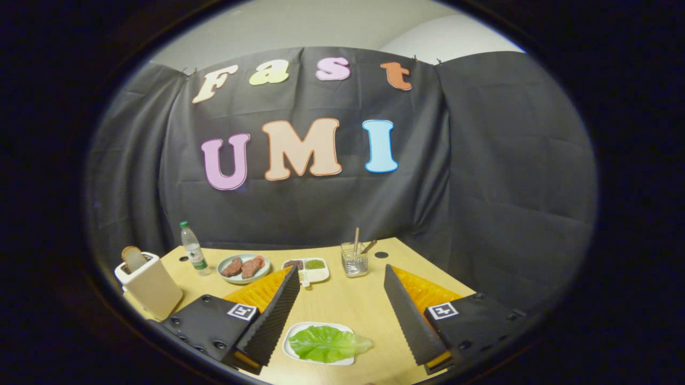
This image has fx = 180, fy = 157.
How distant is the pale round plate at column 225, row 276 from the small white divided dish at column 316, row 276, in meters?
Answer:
0.327 m
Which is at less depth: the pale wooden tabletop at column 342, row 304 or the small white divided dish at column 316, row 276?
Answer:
The pale wooden tabletop
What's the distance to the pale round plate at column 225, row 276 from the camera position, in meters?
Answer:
0.434 m
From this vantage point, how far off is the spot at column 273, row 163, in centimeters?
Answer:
77.8 cm
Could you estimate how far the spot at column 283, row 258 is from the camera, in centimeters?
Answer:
64.7 cm
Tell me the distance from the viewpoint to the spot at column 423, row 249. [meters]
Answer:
0.977 m
